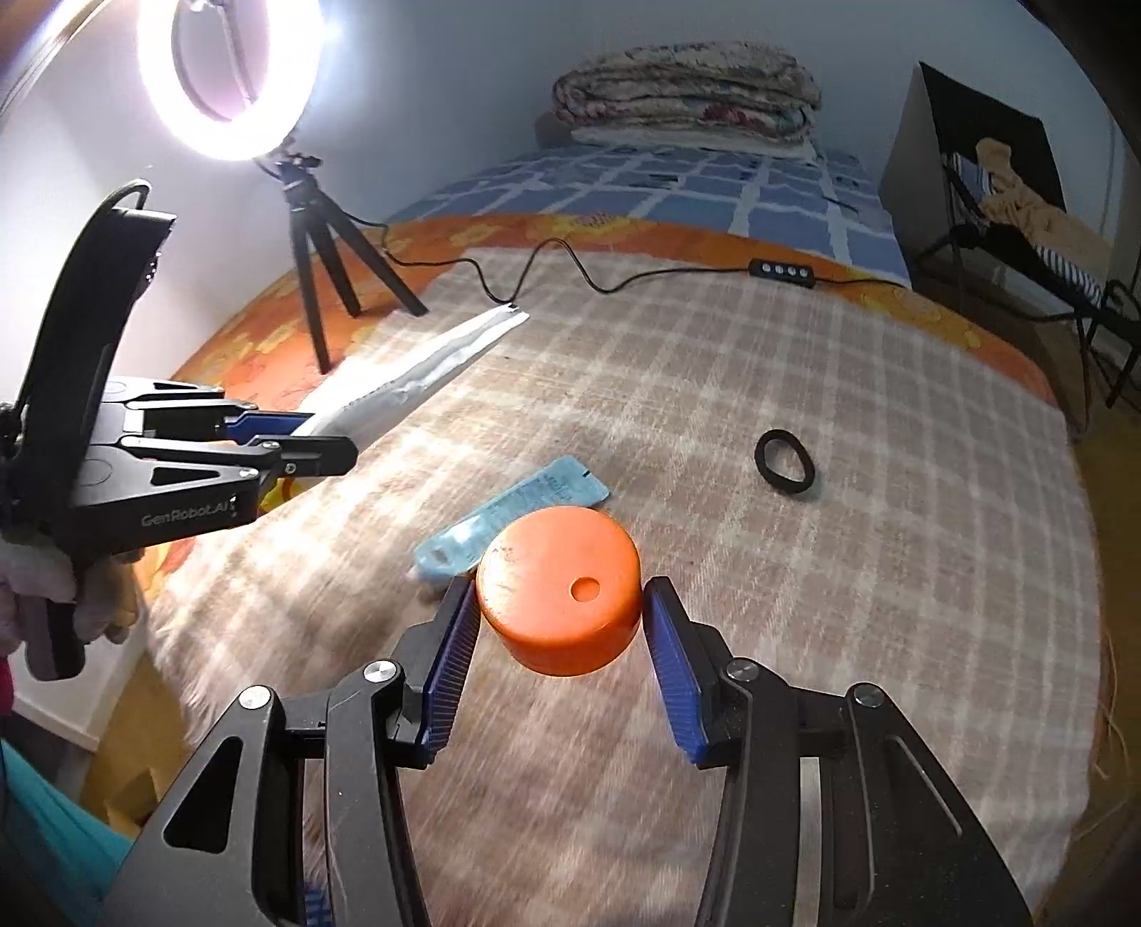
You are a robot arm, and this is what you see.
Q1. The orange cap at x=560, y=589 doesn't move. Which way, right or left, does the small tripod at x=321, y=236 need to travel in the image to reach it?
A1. right

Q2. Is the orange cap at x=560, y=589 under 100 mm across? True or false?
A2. True.

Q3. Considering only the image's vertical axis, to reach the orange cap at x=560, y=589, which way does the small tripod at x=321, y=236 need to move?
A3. down

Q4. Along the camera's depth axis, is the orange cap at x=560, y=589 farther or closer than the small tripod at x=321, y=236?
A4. closer

